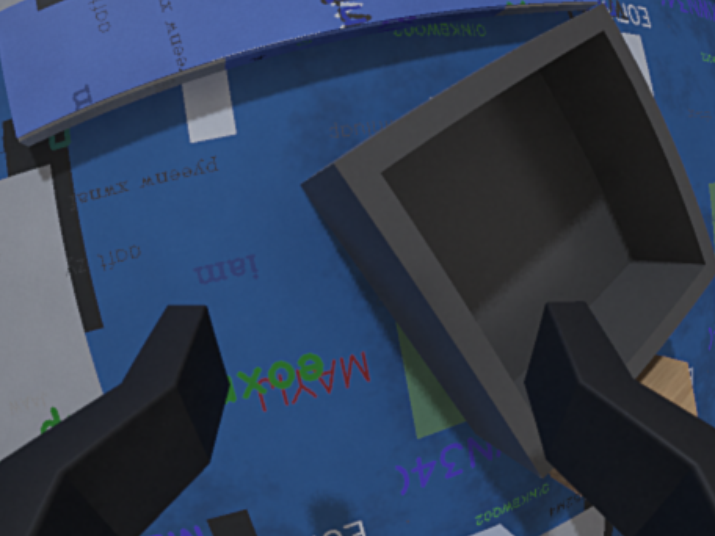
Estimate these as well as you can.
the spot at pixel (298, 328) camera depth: 6.0 in
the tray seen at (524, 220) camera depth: 6.7 in
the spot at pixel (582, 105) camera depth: 6.4 in
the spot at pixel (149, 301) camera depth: 5.4 in
